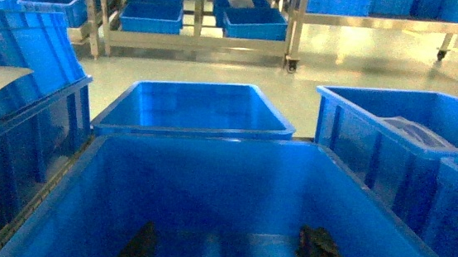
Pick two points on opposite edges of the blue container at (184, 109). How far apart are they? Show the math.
Physical size ≈ 31.6 cm
Endpoints: (108, 107), (279, 112)
Size in pixels = √((279 - 108)² + (112 - 107)²) = 171 px
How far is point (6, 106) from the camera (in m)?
0.514
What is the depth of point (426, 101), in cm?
90.0
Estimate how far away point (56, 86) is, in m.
0.691
